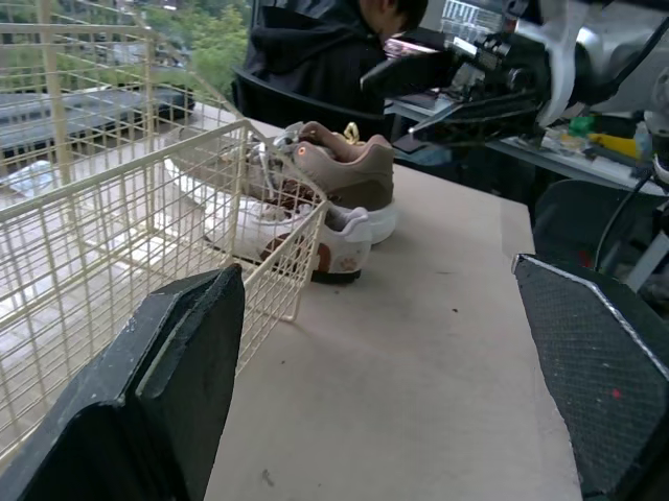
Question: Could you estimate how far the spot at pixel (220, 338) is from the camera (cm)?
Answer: About 8 centimeters.

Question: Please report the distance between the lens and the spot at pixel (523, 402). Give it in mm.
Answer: About 303 millimeters.

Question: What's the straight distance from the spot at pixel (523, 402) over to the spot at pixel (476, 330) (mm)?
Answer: About 77 millimeters.

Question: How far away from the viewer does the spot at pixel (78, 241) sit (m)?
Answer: About 0.24 meters.

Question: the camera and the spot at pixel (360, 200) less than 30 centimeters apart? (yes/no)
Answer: No.

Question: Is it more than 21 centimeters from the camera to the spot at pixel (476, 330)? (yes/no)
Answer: Yes.

